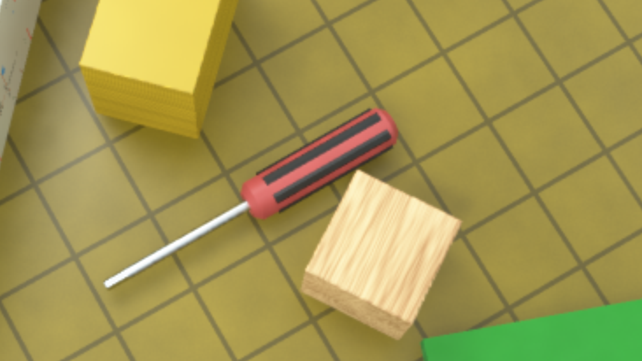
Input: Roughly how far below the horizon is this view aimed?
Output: about 74 degrees
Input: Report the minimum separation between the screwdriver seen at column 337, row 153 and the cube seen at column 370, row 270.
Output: about 0.007 m
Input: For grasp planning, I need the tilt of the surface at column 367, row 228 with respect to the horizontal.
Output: about 0 degrees
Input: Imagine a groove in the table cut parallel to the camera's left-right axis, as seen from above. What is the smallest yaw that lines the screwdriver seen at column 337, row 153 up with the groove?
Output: about 31 degrees
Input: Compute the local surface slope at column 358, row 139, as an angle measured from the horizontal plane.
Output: about 7 degrees
